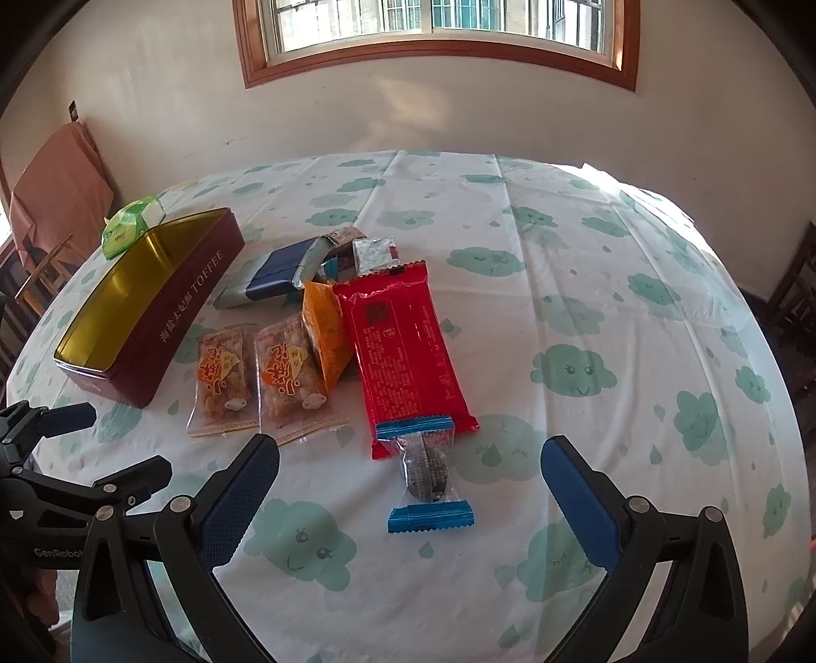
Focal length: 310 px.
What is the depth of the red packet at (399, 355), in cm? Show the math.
Actual size ≈ 9.2 cm
Edge pixels: (374, 273), (418, 417)
Apparent size = √((418 - 374)² + (417 - 273)²) = 151 px
Depth = focal length × actual size / apparent size = 310 × 9.2 / 151 = 18.9 cm
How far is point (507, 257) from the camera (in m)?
0.278
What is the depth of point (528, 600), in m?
0.111
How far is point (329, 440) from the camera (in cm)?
17.6
